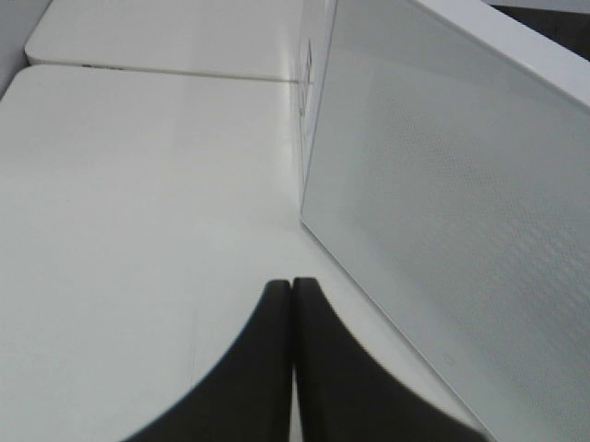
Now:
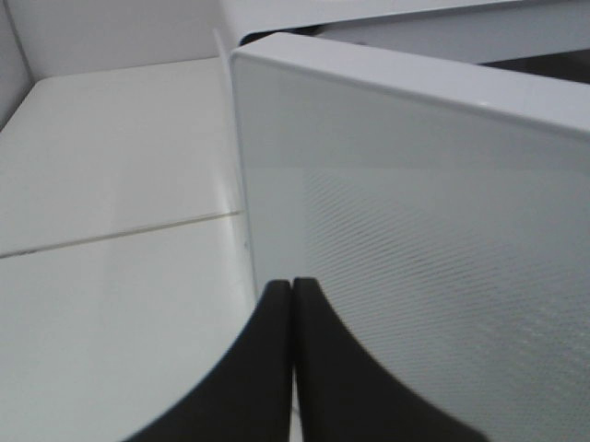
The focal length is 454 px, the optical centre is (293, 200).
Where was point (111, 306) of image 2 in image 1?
[182, 132]
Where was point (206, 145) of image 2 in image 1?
[279, 9]
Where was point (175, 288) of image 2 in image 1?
[235, 132]
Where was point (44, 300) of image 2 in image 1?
[129, 113]
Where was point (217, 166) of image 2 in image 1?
[286, 32]
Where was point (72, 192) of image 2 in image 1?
[154, 24]
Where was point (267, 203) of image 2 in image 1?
[343, 81]
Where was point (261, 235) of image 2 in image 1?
[329, 104]
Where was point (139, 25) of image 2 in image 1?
out of view
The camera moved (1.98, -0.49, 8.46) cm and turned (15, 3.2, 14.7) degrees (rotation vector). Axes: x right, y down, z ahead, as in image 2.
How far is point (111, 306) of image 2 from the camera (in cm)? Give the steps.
In image 1: (182, 132)
Lens distortion: small
Without the rotation = (182, 132) rotated by (-15, -3.2, -14.7) degrees = (156, 285)
Disparity in x = 156 - 111 = 45 px
Pixels from centre = 156 - 293 = -137 px
Depth = (focal length · move right - pixels from centre · move ahead) / disparity = (454 · 1.98 - (-137) · 8.46) / 45 = (898.92 - (-1159.02)) / 45 = 2057.94 / 45 = 45.7 cm
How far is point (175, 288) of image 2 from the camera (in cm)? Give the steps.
In image 1: (235, 132)
Lens distortion: small
Without the rotation = (235, 132) rotated by (-15, -3.2, -14.7) degrees = (209, 271)
Disparity in x = 209 - 175 = 34 px
Pixels from centre = 209 - 293 = -84 px
Depth = (focal length · move right - pixels from centre · move ahead) / disparity = (454 · 1.98 - (-84) · 8.46) / 34 = (898.92 - (-710.64)) / 34 = 1609.56 / 34 = 47.3 cm
